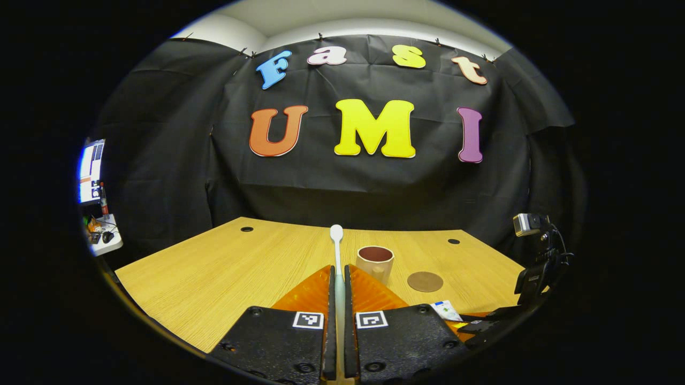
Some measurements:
[request] Quick check: how far is the tan cup seen at x=375, y=262 from the wooden desktop seen at x=225, y=278?
A. 13 inches B. 28 inches C. 61 inches
[reply] A
[request] Looking at this photo, is the tan cup seen at x=375, y=262 or pixel x=347, y=132 farther from where the picture was taken?
A. the tan cup seen at x=375, y=262 B. pixel x=347, y=132
[reply] B
[request] I need to know which is nearer the camera, pixel x=440, y=121 or the round brown coaster seen at x=425, y=281.
A. pixel x=440, y=121 B. the round brown coaster seen at x=425, y=281
[reply] B
[request] Say the depth of the wooden desktop seen at x=225, y=278.
A. 21 inches B. 6 inches C. 11 inches
[reply] C
